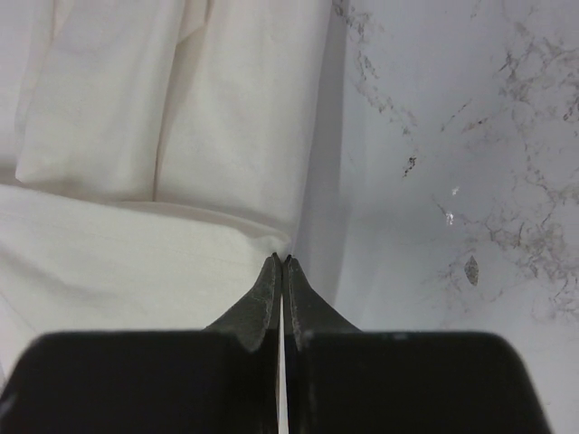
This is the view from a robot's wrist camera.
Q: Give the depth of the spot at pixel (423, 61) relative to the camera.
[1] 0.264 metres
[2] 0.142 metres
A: 2
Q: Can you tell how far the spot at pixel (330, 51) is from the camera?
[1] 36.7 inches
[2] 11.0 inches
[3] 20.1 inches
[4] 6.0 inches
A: 4
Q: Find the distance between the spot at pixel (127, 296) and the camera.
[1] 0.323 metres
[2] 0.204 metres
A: 2
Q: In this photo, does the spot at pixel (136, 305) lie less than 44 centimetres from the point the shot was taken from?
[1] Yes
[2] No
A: 1
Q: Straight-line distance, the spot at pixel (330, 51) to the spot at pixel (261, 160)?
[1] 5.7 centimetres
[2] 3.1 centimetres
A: 1
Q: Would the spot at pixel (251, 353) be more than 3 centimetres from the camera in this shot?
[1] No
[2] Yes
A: 2
